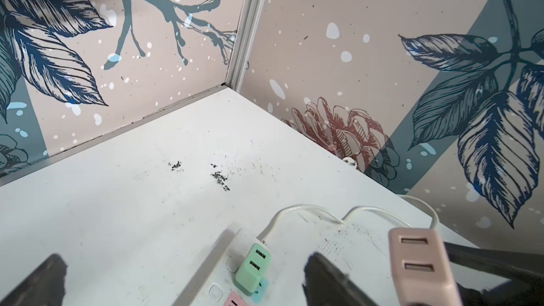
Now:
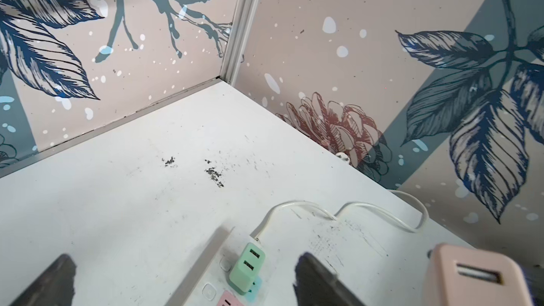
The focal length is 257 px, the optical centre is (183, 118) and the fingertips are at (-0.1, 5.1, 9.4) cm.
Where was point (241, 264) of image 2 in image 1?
[247, 265]
